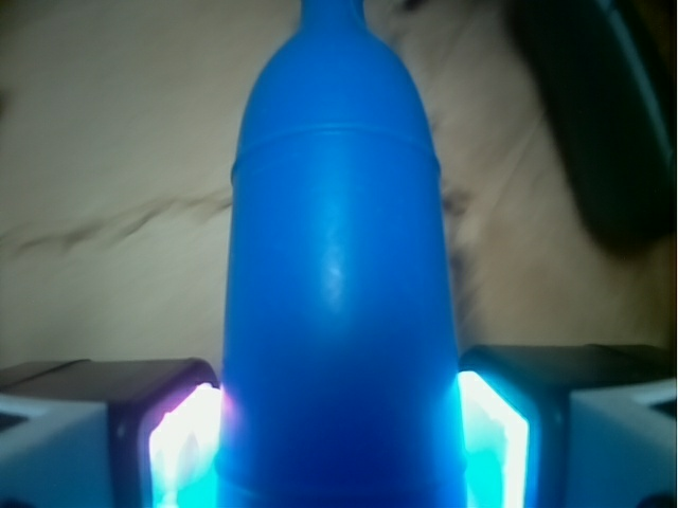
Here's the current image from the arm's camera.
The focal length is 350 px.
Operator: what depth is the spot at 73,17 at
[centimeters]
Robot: About 8.2 centimeters.
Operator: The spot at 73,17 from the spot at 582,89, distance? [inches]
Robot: About 5.0 inches.
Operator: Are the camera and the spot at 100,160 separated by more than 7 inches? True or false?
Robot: False.
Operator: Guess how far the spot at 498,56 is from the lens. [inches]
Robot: About 3.5 inches.
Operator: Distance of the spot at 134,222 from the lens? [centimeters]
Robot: About 7.6 centimeters.
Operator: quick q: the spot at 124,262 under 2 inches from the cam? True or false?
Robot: False.
